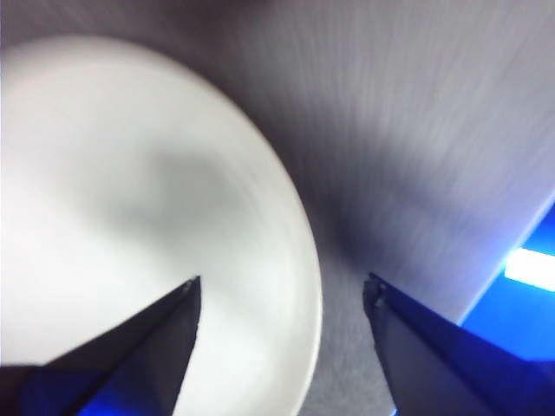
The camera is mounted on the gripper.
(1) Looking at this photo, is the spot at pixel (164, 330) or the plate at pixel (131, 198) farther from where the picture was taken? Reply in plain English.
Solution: Of the spot at pixel (164, 330) and the plate at pixel (131, 198), the camera is farther from the plate at pixel (131, 198).
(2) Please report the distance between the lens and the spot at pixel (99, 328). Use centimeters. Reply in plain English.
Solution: The camera sees the spot at pixel (99, 328) at a depth of 18.5 centimeters.
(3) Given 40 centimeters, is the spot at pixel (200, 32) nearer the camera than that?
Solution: yes
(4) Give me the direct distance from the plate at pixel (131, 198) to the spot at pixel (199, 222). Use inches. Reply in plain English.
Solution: Straight-line distance, the plate at pixel (131, 198) to the spot at pixel (199, 222): 1.3 inches.
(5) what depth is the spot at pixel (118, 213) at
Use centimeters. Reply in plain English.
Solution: From the viewpoint of this photo, the spot at pixel (118, 213) is 17.2 centimeters away.
